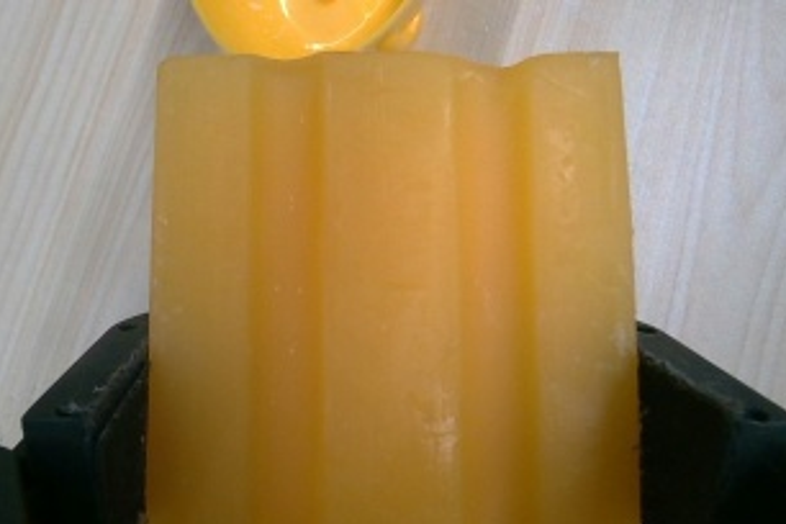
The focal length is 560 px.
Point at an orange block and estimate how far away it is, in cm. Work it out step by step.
Pixel: (389, 348)
Endpoints: (152, 333), (635, 333)
Size in the image = 635 - 152 = 483 px
Real size: about 6.7 cm
Distance from the camera = focal length * real size / size in the image = 560 * 6.7 / 483 = 7.8 cm
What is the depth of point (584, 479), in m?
0.07
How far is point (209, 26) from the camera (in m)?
0.17
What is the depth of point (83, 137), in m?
0.20
